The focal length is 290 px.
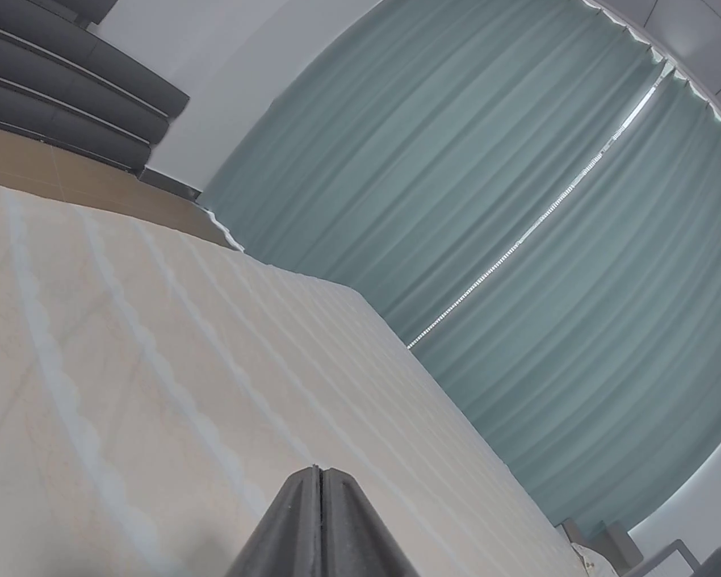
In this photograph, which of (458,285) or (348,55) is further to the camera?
(348,55)

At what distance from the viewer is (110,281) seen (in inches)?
7.70

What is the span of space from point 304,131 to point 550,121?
4.446 ft

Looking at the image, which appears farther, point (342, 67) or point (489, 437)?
point (342, 67)

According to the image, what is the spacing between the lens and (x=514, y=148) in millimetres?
1349

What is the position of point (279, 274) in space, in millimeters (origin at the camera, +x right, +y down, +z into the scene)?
(-162, -31, 581)

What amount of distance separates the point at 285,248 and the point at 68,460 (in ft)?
5.337

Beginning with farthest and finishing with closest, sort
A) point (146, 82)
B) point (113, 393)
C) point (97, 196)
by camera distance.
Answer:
1. point (146, 82)
2. point (97, 196)
3. point (113, 393)

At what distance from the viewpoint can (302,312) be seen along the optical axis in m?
0.512

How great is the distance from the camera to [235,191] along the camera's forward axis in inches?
70.15

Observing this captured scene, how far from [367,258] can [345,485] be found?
1.462 m

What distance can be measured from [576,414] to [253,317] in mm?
1553

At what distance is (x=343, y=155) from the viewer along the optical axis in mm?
1590

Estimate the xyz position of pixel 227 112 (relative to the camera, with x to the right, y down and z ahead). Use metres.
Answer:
(-0.769, -1.092, 1.552)

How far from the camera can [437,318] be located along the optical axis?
4.597ft

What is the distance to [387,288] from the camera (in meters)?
1.479

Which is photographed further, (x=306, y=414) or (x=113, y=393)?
(x=306, y=414)

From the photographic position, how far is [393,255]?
1.483m

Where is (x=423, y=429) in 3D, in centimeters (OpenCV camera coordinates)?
(12.7, 26.9, 52.8)

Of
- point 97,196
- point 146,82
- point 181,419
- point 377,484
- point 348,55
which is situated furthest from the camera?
point 348,55

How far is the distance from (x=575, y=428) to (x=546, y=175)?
121.9 cm

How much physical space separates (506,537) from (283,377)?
21.43 inches

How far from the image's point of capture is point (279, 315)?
42.7 cm
